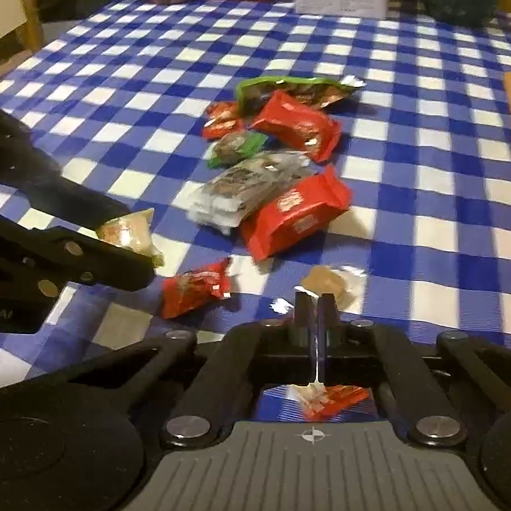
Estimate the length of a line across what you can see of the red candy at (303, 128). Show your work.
Real size ≈ 6.2 cm
Opposite edges: (264, 107), (335, 145)
Size in the image = √((335 − 264)² + (145 − 107)²) = 81 px
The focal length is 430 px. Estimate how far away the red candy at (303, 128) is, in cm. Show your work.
Distance = focal length × real size / size in the image = 430 × 6.2 / 81 = 32.9 cm
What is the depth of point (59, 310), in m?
0.210
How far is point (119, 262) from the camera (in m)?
0.158
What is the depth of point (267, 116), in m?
0.316
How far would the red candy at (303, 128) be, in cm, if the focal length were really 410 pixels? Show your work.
Distance = focal length × real size / size in the image = 410 × 6.2 / 81 = 31.4 cm
